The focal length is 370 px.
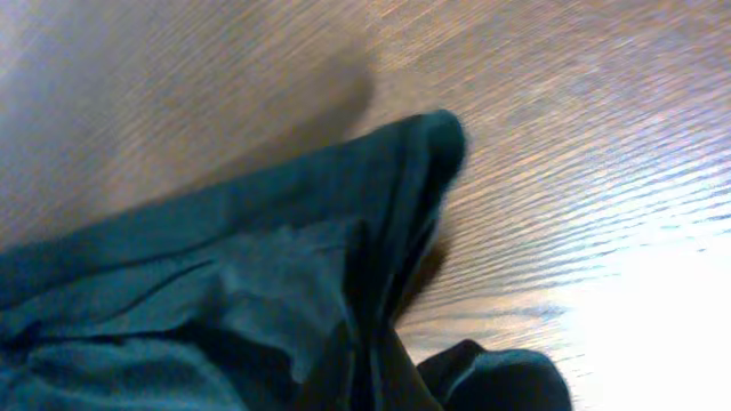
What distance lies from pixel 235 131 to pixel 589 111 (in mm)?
171

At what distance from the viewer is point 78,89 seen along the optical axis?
234 millimetres

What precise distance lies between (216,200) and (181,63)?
7.9 cm

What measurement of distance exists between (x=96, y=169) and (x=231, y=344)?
14.4cm

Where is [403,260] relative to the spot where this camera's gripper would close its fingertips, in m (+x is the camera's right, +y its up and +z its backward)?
(0.021, 0.007, -0.090)

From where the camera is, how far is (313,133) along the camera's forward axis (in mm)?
190

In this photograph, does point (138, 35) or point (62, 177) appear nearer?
point (138, 35)

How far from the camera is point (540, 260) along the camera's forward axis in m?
0.166

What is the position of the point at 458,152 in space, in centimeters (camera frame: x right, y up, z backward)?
(4.4, 2.4, -16.9)

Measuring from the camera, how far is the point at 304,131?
19.1cm

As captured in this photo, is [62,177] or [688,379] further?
[62,177]

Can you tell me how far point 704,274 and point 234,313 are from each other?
23.2 cm

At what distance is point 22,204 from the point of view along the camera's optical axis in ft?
0.883

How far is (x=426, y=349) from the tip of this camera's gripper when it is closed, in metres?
0.109

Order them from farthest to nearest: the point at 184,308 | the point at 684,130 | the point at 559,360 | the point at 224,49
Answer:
the point at 184,308, the point at 224,49, the point at 559,360, the point at 684,130

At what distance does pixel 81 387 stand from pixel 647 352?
36.1cm

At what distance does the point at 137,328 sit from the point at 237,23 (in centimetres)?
20.6

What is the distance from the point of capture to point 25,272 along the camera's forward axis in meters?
0.278

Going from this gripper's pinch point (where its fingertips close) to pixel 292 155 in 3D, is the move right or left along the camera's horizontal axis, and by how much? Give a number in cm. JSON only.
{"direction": "left", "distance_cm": 3.6}

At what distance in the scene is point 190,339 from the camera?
0.779ft

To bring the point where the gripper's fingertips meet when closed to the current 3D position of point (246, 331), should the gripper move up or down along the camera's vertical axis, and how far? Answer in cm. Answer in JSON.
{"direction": "down", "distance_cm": 4.3}

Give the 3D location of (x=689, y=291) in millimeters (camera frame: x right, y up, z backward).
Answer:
(134, -36, -151)

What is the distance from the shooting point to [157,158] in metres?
0.224

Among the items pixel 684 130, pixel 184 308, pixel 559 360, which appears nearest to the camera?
pixel 684 130

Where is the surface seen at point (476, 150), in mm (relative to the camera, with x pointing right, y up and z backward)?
(52, 24, -167)

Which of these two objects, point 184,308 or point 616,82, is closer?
point 616,82

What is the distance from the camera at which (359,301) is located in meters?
0.195
